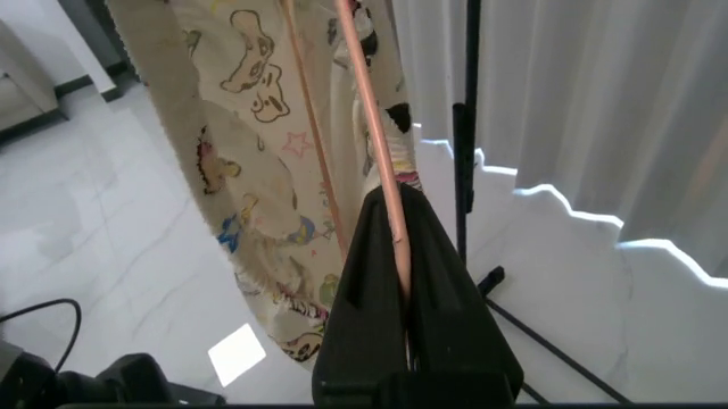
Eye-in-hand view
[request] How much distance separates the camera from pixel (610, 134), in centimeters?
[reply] Depth: 108.8 centimeters.
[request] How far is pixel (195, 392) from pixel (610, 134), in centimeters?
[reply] About 148.4 centimeters.
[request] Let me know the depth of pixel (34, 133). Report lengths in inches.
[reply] It's 111.1 inches away.
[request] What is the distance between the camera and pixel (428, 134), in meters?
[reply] Its depth is about 1.817 meters.
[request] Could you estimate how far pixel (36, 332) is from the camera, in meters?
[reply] Around 1.434 meters.
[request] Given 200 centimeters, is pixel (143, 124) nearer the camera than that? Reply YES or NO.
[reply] NO.
